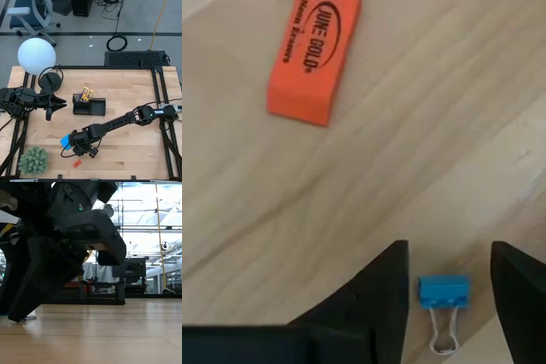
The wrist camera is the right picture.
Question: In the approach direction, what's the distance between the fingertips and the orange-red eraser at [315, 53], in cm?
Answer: Approx. 1.9 centimeters.

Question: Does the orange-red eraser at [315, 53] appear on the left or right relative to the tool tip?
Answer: For the orange-red eraser at [315, 53], it's left.

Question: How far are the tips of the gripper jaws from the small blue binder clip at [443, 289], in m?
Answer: About 0.012 meters straight-line.

